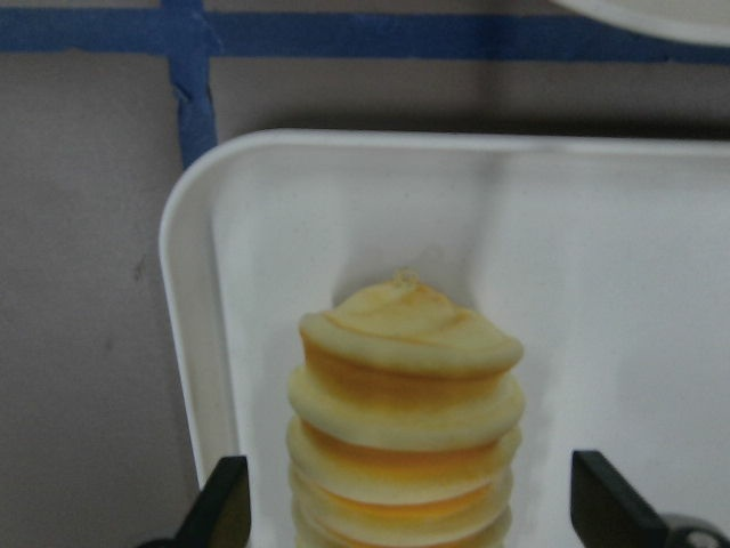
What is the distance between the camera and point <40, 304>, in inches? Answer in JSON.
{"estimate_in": 6}
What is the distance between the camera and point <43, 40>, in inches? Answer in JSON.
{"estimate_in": 5}
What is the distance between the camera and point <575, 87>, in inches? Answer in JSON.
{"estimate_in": 5}
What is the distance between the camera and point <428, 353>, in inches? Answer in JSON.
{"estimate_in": 5}
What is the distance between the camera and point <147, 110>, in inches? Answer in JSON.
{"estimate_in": 5}
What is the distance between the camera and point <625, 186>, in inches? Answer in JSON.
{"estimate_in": 5}
